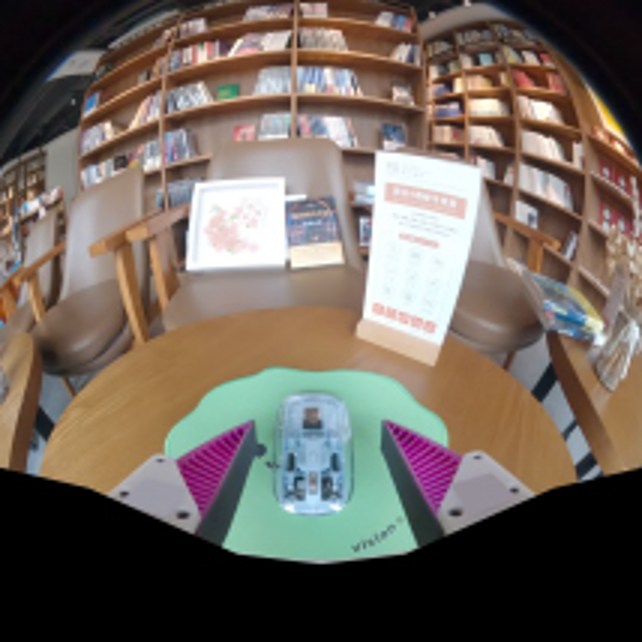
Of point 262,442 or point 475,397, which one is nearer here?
point 262,442

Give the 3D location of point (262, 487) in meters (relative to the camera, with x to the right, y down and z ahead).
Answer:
(-0.045, 0.128, 0.169)

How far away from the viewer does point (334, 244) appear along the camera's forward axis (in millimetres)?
748

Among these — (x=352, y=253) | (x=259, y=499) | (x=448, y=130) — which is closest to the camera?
(x=259, y=499)

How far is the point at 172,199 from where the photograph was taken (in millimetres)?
1425

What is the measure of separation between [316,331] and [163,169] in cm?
174.7

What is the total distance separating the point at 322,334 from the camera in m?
0.330

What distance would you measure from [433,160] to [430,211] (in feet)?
0.167

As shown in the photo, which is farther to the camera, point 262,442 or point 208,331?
point 208,331

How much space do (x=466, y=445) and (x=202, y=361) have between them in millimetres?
296

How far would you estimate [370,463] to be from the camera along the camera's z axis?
0.189 m

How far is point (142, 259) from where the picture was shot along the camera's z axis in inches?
26.70

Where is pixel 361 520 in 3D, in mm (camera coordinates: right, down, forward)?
(30, 145, 148)

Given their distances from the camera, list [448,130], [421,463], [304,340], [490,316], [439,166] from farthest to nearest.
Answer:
[448,130] → [490,316] → [304,340] → [439,166] → [421,463]

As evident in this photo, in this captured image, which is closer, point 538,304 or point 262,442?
point 262,442

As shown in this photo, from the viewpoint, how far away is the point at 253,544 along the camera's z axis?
12.8cm

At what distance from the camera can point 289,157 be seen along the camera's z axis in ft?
2.443

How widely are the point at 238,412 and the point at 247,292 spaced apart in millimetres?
429

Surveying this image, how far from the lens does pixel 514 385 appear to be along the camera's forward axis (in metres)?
0.250

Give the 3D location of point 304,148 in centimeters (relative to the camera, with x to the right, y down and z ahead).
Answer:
(-5.6, -58.1, 74.5)

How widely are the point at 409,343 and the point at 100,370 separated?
0.729 m

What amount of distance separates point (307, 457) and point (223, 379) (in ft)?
0.451

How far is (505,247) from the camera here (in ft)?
5.923
